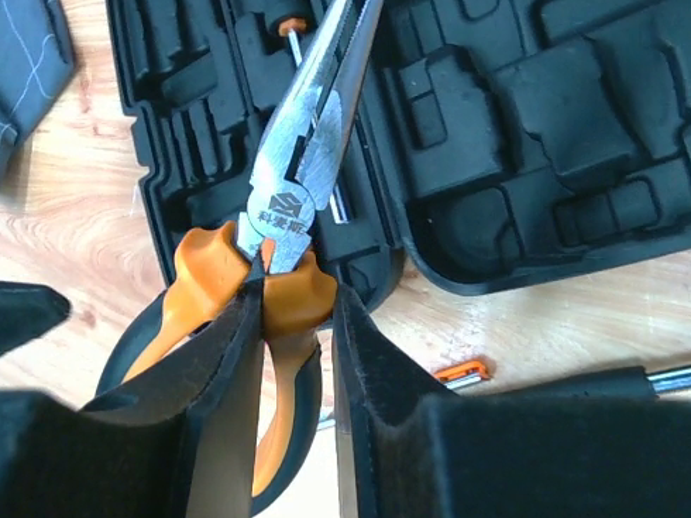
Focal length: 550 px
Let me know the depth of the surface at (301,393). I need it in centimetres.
14.8 cm

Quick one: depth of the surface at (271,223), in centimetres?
12.5 cm

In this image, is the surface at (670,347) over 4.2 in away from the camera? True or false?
True

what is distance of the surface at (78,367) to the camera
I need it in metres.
0.424 m

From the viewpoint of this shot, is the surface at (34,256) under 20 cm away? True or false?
False

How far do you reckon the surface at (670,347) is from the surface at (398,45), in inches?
6.8 in

